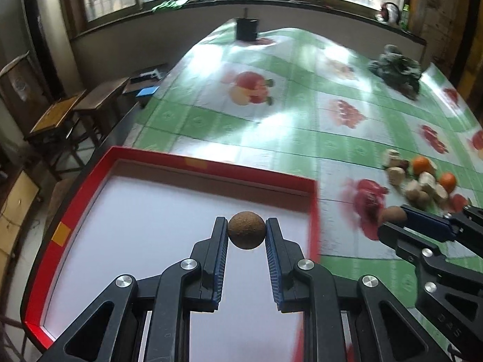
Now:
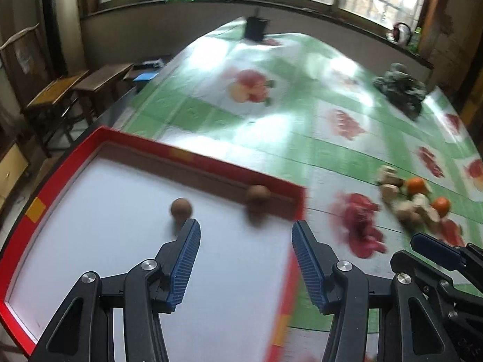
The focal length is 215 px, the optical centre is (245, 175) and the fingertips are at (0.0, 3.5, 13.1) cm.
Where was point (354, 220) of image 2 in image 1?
[365, 205]
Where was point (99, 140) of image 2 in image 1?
[112, 159]
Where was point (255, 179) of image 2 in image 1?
[267, 178]
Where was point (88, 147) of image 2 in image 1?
[103, 168]
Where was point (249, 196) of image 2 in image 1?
[264, 195]
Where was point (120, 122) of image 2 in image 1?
[130, 139]
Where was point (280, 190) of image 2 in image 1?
[292, 185]
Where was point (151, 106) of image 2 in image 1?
[158, 120]
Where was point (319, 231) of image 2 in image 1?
[333, 219]
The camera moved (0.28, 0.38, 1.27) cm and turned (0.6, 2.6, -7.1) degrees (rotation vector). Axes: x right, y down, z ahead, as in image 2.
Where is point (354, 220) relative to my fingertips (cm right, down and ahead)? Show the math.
In image 1: (365, 205)
Lens distortion: too large to triangulate
Depth ≈ 21.4 cm
Right of the camera ≈ 12.3 cm
Down from the camera ≈ 5.1 cm
Offset = (right, down, depth) − fingertips = (12.3, 5.1, 21.4) − (0.0, 3.5, 13.1) = (12.3, 1.6, 8.3) cm
Between the fingers? no
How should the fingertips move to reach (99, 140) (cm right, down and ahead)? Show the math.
In image 1: (112, 159)
Lens distortion: too large to triangulate
Depth ≈ 22.3 cm
Right of the camera ≈ -18.4 cm
Down from the camera ≈ -4.4 cm
Offset = (right, down, depth) − fingertips = (-18.4, -4.4, 22.3) − (0.0, 3.5, 13.1) = (-18.4, -7.9, 9.2) cm
Between the fingers? no
